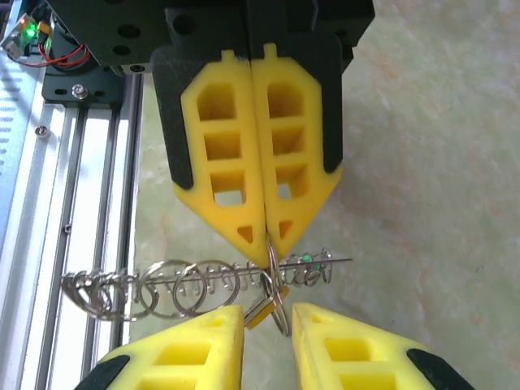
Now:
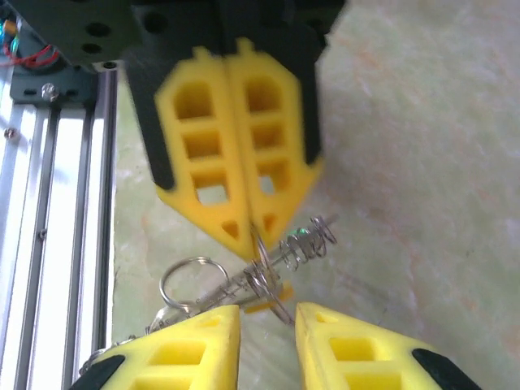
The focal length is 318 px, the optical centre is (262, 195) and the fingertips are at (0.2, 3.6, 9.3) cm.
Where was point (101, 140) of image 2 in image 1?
[126, 142]
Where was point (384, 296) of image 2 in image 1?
[393, 307]
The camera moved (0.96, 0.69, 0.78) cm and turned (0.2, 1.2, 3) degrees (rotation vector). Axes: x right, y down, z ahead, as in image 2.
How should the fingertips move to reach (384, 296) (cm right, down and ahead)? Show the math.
Same point in image 1: (393, 307)
Lens distortion: small
With the camera's turn undone = (393, 307) rotated by (-0.2, -1.2, -3) degrees = (391, 300)
Parallax in x = 391 - 384 = 7 px, too small to triangulate
Depth ≈ 28.3 cm
Right of the camera ≈ 11.0 cm
Down from the camera ≈ 9.1 cm
From the fingertips = (right, down, depth) - fingertips = (11.0, 9.1, 28.3) - (0.2, 3.6, 9.3) = (10.8, 5.5, 19.0) cm
Is that point where the fingertips would close? no
